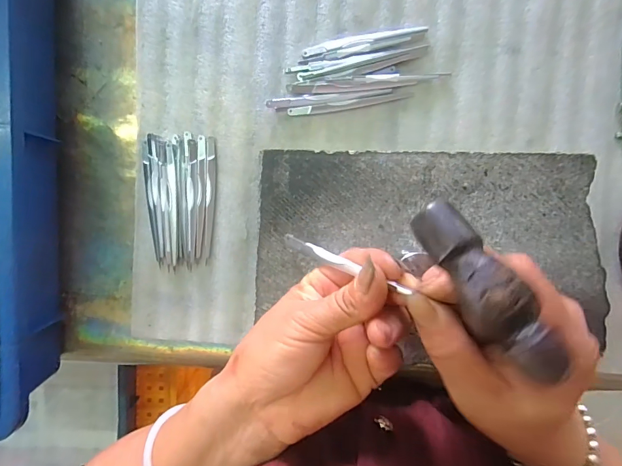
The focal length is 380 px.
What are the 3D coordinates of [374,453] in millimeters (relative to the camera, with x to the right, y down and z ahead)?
(37, 131, 229)

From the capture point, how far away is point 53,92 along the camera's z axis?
300 millimetres

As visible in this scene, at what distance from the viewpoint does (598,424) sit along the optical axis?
3.001 feet

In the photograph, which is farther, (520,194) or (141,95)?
(141,95)

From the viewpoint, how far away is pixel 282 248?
0.264m

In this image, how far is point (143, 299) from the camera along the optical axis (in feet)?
1.059

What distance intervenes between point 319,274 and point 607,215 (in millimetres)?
255

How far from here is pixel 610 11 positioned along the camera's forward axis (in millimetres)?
311

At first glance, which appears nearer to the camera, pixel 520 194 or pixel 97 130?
pixel 520 194

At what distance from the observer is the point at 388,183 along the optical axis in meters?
0.262

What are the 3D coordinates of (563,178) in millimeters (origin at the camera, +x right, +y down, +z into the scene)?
(173, -37, 264)

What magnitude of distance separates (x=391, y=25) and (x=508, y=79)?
0.106m

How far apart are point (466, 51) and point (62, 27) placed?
0.340 metres

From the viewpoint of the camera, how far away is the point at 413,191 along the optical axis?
26.3cm

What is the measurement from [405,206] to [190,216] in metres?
0.175

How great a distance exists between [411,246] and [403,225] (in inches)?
0.61

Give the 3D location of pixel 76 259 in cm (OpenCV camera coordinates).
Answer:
(-20.7, 2.3, 32.2)

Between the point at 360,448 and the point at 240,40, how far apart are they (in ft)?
1.029

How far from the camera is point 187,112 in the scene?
12.30 inches

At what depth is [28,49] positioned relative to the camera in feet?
0.846
